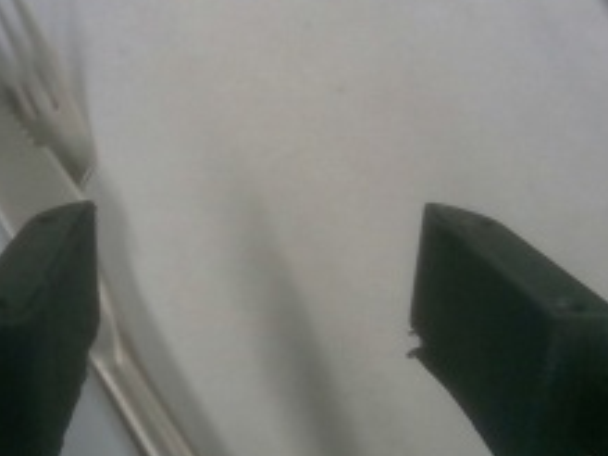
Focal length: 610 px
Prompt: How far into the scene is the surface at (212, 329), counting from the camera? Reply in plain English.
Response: The surface at (212, 329) sits about 16 cm away.

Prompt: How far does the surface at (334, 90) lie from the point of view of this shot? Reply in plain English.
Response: I'd estimate 18 cm.

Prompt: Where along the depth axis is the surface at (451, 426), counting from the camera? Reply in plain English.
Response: Its depth is about 16 cm.

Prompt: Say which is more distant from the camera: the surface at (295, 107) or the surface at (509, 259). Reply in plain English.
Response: That's the surface at (295, 107).

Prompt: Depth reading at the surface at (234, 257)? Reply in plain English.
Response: The surface at (234, 257) sits about 16 cm away.

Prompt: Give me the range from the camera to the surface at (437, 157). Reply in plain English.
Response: Maybe 18 cm.

